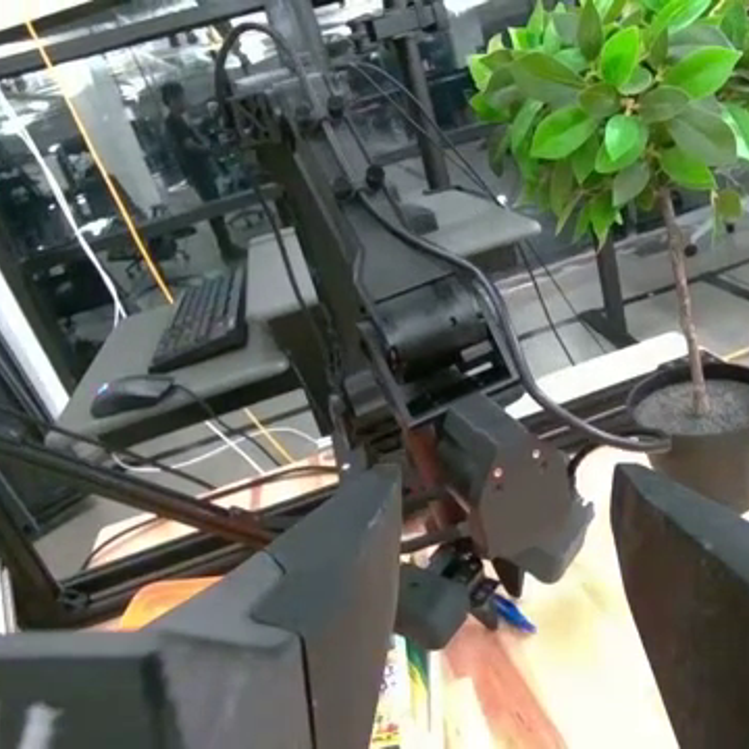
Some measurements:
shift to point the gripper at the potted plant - Right by 0.094 meters, up by 0.072 meters.
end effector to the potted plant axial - 0.316 meters.
